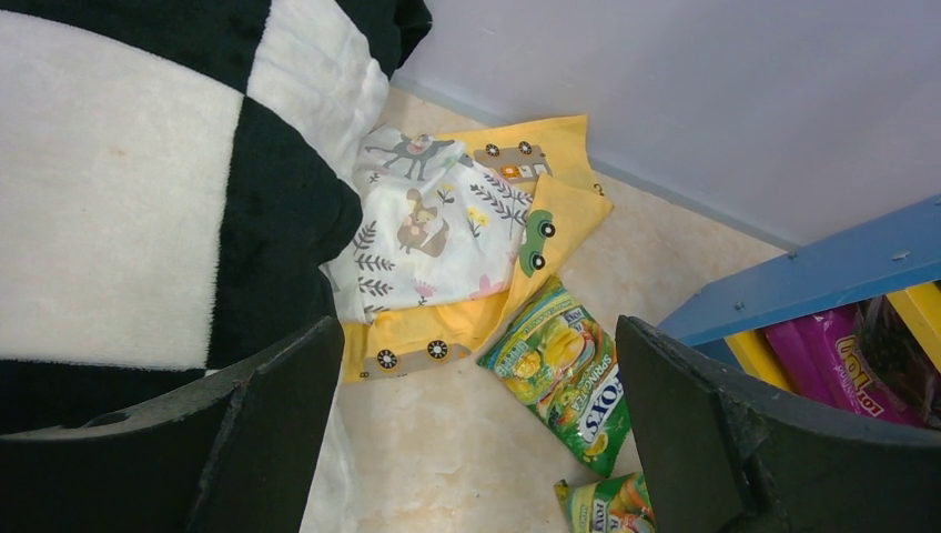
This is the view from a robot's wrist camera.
In this shot, which object is closer to the gripper's fingertips, the cloth seen at (429,254) or the purple candy bag seen at (825,350)?

The cloth.

If the purple candy bag seen at (825,350) were picked up and set down at the green candy bag seen at (554,360), which way would it have moved across the image: left or right?

Left.

To reach the cloth seen at (429,254) in this image, which way should the green candy bag seen at (554,360) go vertically?

Up.

